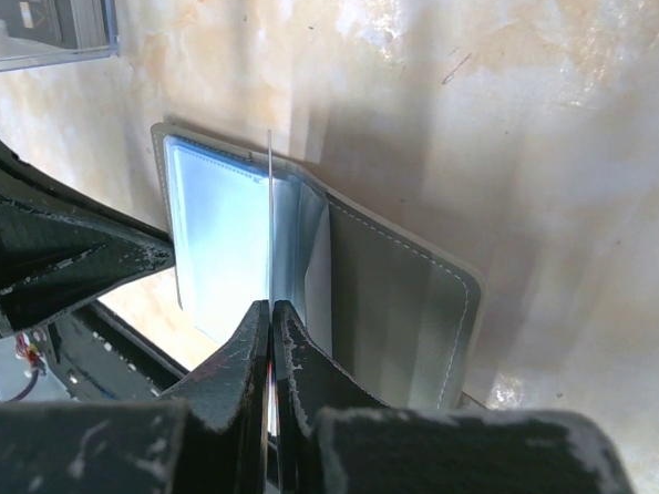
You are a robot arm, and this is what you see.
[request] Compute the depth of the surface at [634, 214] in camera coordinates. Answer in m.
[reply] 0.113 metres
[request] Compute the depth of the surface at [397, 240] in camera coordinates. Answer in m.
[reply] 0.151 metres
[request] Compute the depth of the surface at [251, 203] in camera coordinates. Answer in m.
[reply] 0.179 metres
[request] Compute the depth of the surface at [370, 238] in camera coordinates. Answer in m.
[reply] 0.157 metres
[request] Compute the depth of the surface at [493, 387] in camera coordinates. Answer in m.
[reply] 0.154 metres
[request] Compute the depth of the surface at [463, 428] in camera coordinates. Answer in m.
[reply] 0.033 metres
